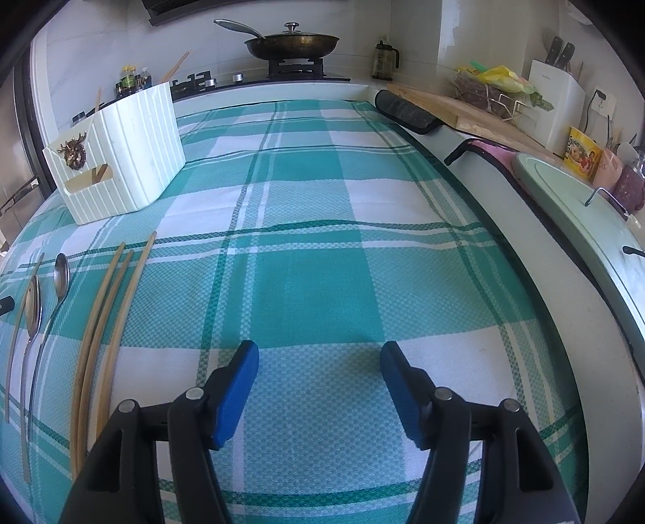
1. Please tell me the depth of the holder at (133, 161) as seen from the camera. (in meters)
It's 0.174m away.
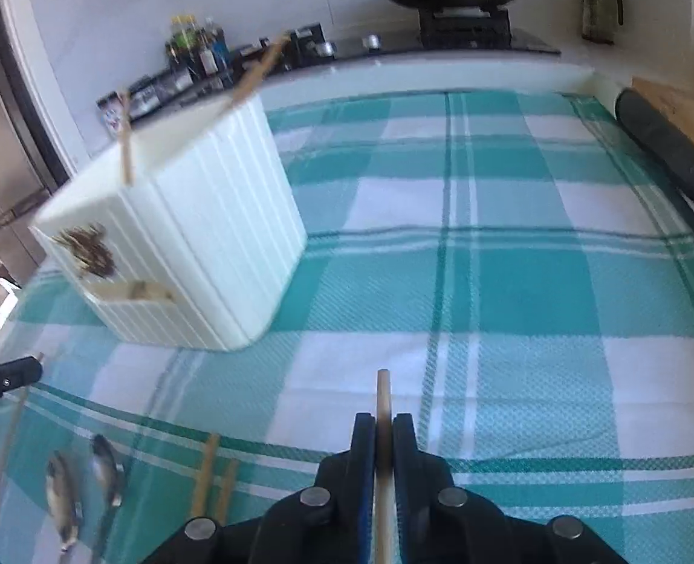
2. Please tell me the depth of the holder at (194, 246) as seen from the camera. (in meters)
It's 0.177m away.
